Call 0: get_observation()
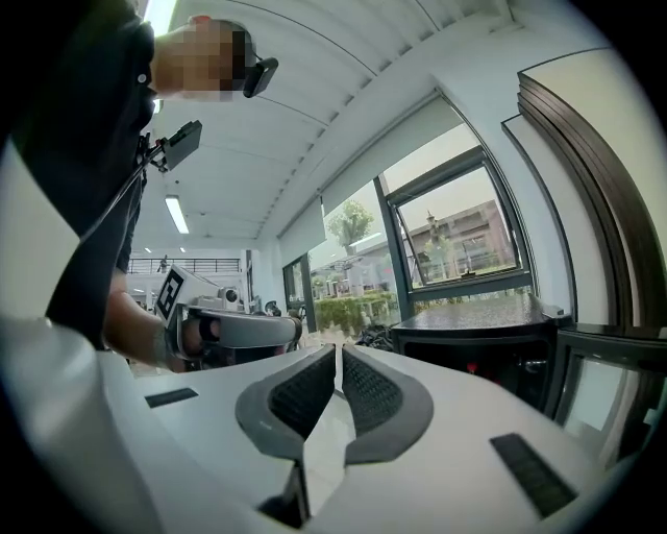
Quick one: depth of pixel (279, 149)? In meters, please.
1.58
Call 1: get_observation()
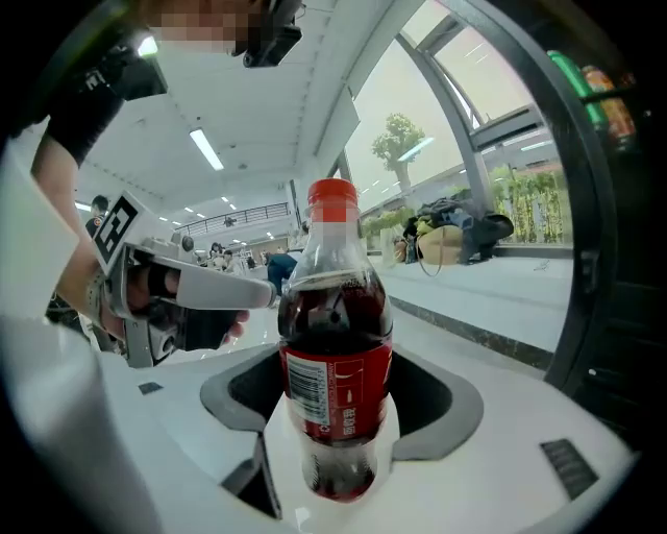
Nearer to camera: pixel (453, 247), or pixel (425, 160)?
pixel (453, 247)
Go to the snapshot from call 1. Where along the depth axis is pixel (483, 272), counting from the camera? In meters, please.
0.53
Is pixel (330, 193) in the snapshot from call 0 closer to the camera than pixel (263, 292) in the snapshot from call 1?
nope
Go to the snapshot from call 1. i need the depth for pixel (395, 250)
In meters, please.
1.04
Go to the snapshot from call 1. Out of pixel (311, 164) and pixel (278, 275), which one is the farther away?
pixel (311, 164)
